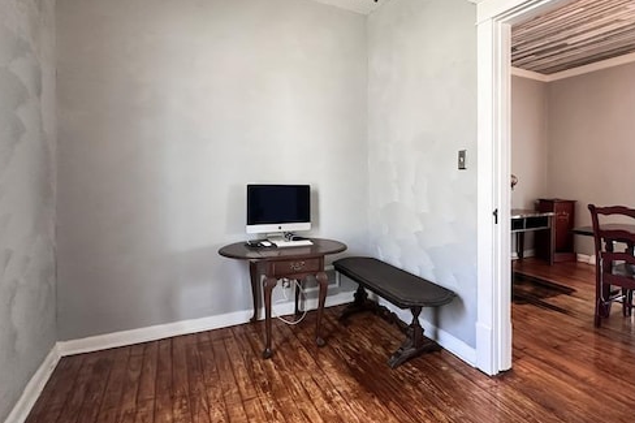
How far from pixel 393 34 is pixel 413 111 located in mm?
742

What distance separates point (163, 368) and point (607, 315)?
3.44 m

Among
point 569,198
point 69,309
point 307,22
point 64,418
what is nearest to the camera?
point 64,418

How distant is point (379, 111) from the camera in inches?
123

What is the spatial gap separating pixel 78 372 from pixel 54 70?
1.90 m

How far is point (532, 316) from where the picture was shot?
2.86 metres

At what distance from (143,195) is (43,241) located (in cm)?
63

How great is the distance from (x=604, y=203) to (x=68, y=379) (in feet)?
19.6

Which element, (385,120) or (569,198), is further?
(569,198)

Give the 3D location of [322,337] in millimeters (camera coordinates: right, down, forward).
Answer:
(45, 917, 2512)

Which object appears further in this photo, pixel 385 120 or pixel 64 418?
pixel 385 120

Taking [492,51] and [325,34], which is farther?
[325,34]

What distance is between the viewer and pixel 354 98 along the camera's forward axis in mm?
3237

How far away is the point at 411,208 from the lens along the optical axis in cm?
273

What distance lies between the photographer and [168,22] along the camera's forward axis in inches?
102

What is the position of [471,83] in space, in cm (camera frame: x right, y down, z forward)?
(97, -80, 209)

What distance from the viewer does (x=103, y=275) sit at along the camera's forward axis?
8.21ft

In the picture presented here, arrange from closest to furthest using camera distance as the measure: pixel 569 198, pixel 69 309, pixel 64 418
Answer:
pixel 64 418
pixel 69 309
pixel 569 198

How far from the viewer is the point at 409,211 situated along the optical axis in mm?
2761

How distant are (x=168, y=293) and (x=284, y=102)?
1791 millimetres

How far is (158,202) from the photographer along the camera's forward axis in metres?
2.62

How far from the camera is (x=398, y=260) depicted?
2.91 m

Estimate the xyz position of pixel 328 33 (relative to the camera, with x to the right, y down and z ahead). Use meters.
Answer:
(0.11, -1.61, 3.11)
